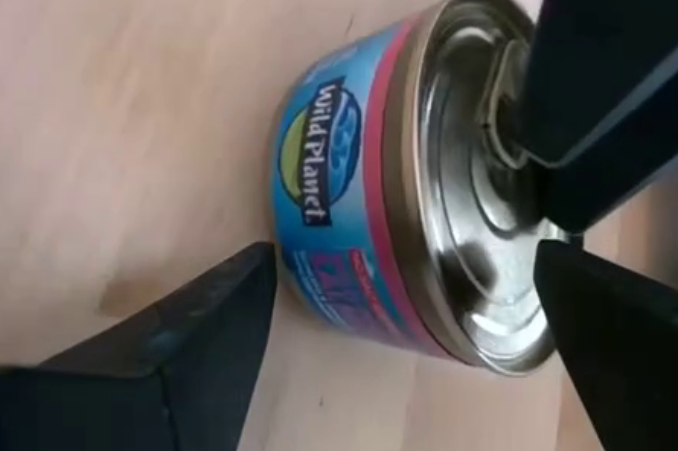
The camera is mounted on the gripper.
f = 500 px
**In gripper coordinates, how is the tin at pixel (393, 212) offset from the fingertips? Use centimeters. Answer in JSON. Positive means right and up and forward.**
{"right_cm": 0, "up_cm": 2, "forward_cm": -1}

